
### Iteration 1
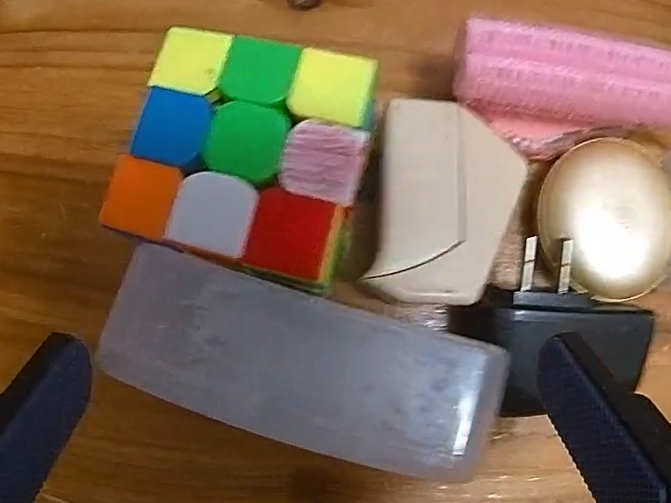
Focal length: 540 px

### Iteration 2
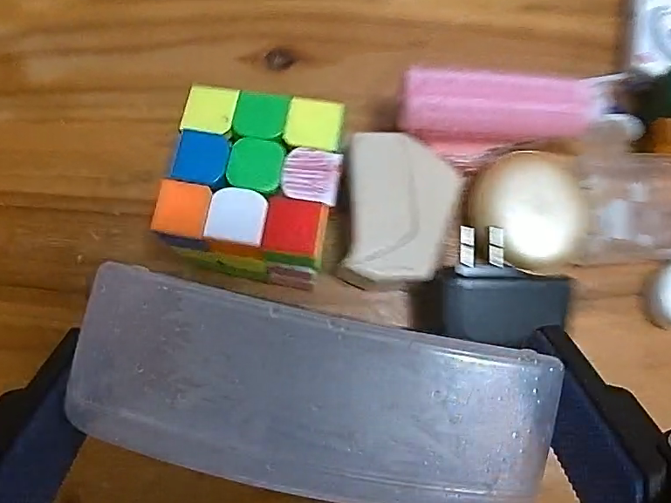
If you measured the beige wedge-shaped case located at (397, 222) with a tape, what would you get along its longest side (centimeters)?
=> approx. 6.0cm
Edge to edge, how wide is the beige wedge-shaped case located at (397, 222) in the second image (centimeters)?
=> approx. 4.2cm
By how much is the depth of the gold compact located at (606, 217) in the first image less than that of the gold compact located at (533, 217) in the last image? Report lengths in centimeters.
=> 5.7cm
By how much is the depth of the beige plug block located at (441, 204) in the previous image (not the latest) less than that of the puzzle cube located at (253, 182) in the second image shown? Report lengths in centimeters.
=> 2.4cm
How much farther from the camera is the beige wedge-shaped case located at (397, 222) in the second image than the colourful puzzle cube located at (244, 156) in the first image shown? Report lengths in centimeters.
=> 7.7cm
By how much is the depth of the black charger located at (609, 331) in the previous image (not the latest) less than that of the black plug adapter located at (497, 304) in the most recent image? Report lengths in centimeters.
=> 5.3cm
